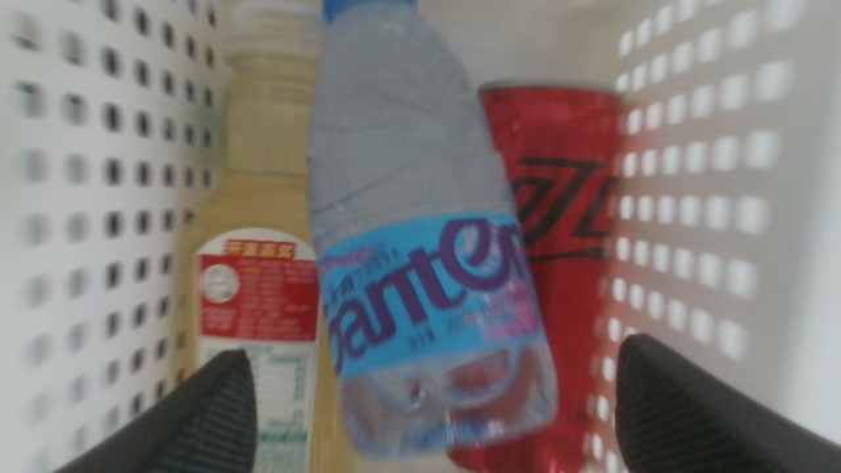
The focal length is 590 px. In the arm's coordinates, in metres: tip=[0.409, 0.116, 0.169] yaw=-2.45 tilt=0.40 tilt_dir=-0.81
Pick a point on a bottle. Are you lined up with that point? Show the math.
Bottle: at (442, 359)
Spot straight below the gripper: (445, 350)
Error right in the image ≈ -0.001 m
Error up in the image ≈ -0.002 m
Image right, in the arm's axes = (cos(yaw), sin(yaw)) = (cos(-2.45), sin(-2.45)) = (-0.770, -0.638)
Image up, in the arm's axes = (-sin(yaw), cos(yaw)) = (0.638, -0.770)
Move = error right * image right + error up * image up = -0.001 * (-0.770, -0.638) + (-0.002) * (0.638, -0.770) = (-0.001, 0.002) m
Target = tip + move = (0.409, 0.116) + (-0.001, 0.002) = (0.408, 0.118) m
Distance to move = sqrt((-0.001)^2 + 0.002^2) = 0.002 m
Lined up (within 0.02 m)? 0.002 < 0.02, so yes
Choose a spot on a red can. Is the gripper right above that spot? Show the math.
Red can: at (553, 122)
Spot straight below the gripper: (445, 350)
Error right in the image ≈ 0.043 m
Error up in the image ≈ 0.071 m
Image right, in the arm's axes = (cos(yaw), sin(yaw)) = (cos(-2.45), sin(-2.45)) = (-0.770, -0.638)
Image up, in the arm's axes = (-sin(yaw), cos(yaw)) = (0.638, -0.770)
Move = error right * image right + error up * image up = 0.043 * (-0.770, -0.638) + 0.071 * (0.638, -0.770) = (0.012, -0.082) m
Target = tip + move = (0.409, 0.116) + (0.012, -0.082) = (0.421, 0.034) m
Distance to move = sqrt(0.012^2 + (-0.082)^2) = 0.083 m
Lined up (within 0.02 m)? 0.083 >= 0.02, so no
